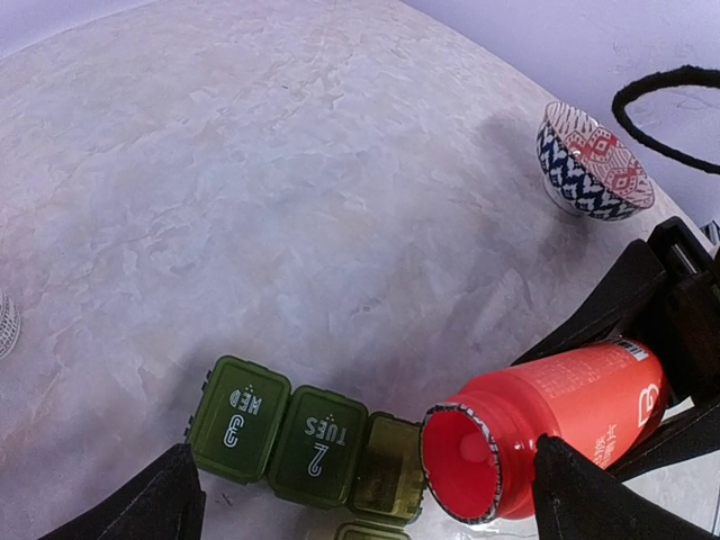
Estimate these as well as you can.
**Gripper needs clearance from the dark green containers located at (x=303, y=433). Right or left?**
right

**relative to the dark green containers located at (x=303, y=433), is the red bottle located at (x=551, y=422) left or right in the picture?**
right

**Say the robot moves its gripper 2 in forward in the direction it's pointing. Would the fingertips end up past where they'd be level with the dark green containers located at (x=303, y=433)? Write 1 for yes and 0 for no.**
1

